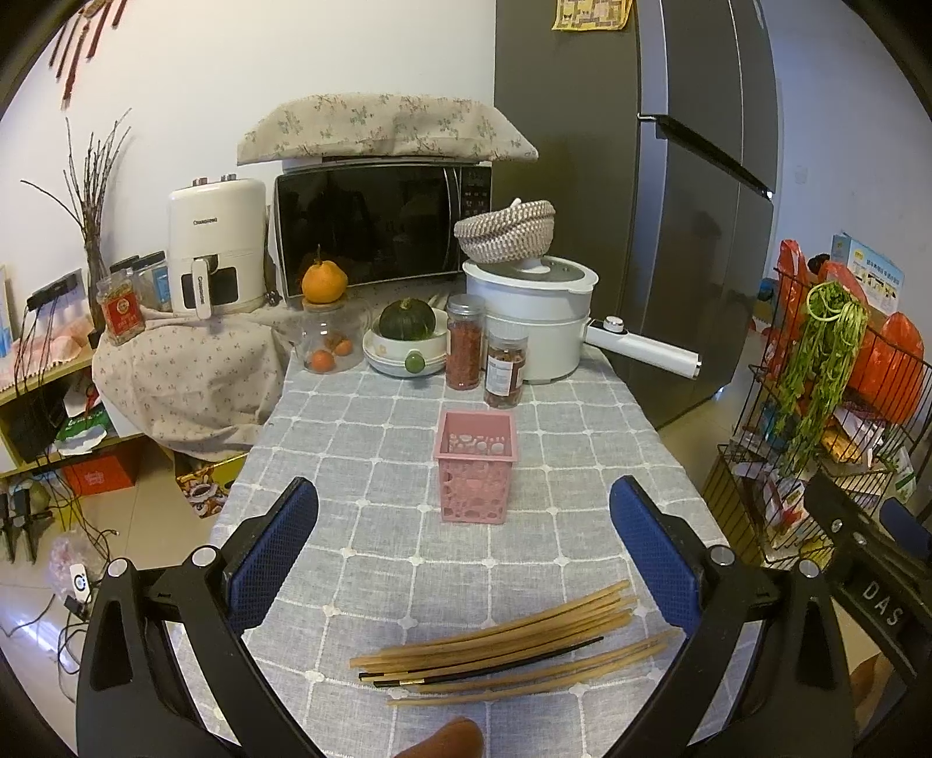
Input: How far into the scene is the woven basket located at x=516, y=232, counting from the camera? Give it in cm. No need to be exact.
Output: approx. 52 centimeters
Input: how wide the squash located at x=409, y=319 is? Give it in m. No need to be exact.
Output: approx. 0.10 meters
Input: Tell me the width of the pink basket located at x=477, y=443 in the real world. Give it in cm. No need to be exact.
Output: approx. 7 centimeters
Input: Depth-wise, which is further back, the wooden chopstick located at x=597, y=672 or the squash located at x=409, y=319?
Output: the squash
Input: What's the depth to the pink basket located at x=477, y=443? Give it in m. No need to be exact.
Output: approx. 0.38 meters
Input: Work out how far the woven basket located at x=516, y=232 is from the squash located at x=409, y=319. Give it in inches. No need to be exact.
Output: approx. 9 inches
